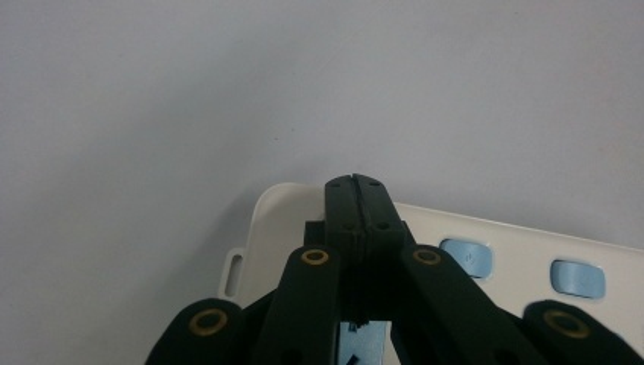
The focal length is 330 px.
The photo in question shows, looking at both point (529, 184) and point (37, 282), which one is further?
point (529, 184)

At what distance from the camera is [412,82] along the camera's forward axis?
0.529 feet

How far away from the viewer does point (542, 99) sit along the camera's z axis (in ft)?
0.547

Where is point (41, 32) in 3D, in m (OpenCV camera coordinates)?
(-0.126, -0.068, 0.148)

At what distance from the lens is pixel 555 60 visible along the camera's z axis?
0.173 meters

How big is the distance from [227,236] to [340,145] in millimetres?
63

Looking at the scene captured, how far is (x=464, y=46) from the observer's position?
16.9cm

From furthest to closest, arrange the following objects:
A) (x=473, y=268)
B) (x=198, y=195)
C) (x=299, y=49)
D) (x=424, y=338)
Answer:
(x=299, y=49) → (x=198, y=195) → (x=473, y=268) → (x=424, y=338)

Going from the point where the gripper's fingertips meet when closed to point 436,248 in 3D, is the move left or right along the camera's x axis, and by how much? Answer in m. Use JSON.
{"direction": "right", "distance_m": 0.017}

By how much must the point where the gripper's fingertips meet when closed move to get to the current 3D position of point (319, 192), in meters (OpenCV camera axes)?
(-0.010, -0.005, -0.020)

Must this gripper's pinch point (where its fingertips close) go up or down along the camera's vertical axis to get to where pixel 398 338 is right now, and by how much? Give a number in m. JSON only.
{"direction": "down", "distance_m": 0.029}

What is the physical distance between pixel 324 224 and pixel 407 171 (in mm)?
73

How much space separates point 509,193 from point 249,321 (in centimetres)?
13.8

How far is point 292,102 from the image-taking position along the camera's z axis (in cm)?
15.2

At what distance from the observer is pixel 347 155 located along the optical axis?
0.490 ft

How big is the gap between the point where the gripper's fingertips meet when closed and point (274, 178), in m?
0.044

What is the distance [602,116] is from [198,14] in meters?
0.209

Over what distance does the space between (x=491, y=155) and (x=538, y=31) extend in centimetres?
8.0

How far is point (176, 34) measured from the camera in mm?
154

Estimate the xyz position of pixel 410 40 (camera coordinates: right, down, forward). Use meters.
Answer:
(0.045, -0.072, 0.167)

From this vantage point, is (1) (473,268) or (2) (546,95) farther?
(2) (546,95)

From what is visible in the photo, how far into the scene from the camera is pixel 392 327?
0.264ft

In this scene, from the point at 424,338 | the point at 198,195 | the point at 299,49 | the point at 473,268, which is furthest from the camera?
the point at 299,49

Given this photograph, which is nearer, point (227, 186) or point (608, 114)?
point (227, 186)

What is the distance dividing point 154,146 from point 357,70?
0.325 ft

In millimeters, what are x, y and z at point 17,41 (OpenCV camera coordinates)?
(-135, -62, 146)

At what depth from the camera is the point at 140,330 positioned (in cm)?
12.5
